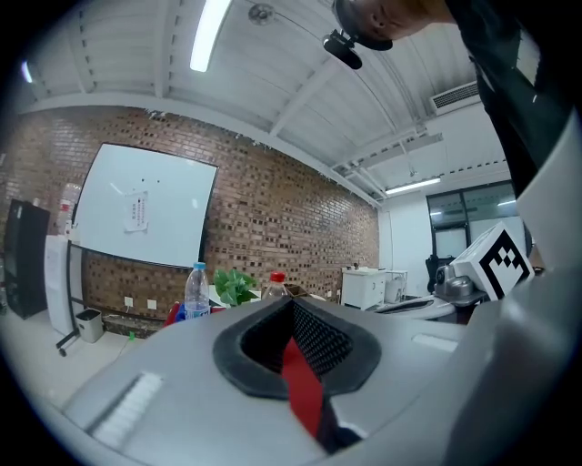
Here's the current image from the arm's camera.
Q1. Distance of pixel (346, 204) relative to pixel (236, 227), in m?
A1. Around 2.28 m

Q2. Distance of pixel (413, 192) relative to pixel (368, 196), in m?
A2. Around 1.42 m

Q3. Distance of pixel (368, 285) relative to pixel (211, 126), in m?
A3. Around 3.34 m

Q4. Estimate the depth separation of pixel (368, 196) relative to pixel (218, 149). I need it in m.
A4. Around 1.89 m

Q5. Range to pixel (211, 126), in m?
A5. Around 1.34 m

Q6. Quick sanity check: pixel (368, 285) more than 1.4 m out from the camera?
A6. Yes

